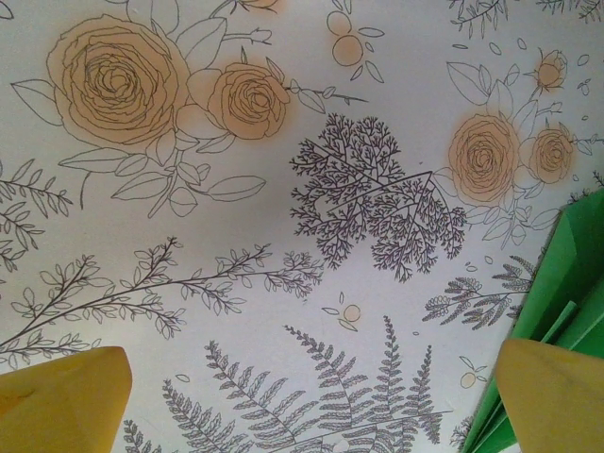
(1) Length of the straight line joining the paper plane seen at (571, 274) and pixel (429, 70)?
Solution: Looks like 12.4 cm.
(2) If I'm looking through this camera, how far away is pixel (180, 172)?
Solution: About 12.3 cm from the camera.
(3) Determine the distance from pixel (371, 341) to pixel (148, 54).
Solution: I'd say 13.5 cm.
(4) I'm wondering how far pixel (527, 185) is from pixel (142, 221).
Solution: roughly 16.8 cm
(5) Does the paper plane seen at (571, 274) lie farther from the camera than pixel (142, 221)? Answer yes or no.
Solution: Yes.
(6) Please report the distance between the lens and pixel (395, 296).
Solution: I'd say 15.6 cm.
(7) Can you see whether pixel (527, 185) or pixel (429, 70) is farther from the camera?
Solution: Pixel (527, 185) is the farther one.
